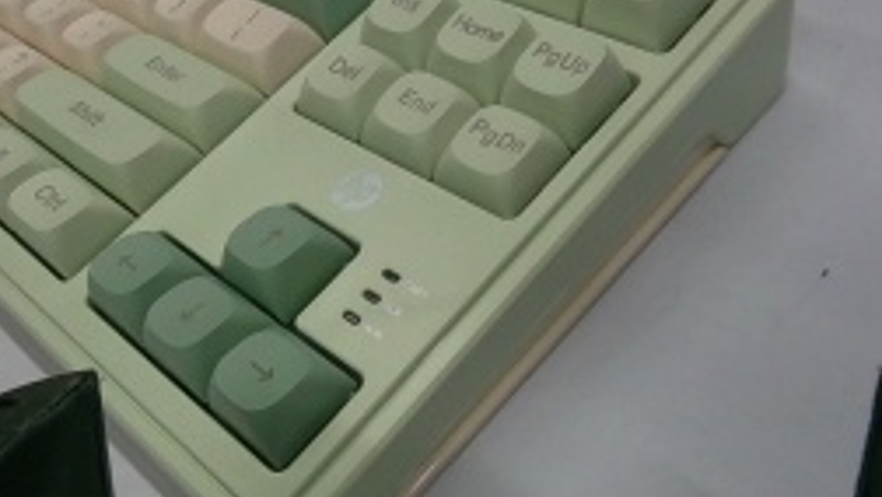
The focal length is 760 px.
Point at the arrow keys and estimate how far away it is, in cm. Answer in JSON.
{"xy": [225, 320], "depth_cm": 12.5}
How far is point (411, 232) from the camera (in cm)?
13.4
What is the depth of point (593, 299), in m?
0.146
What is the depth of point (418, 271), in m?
0.129
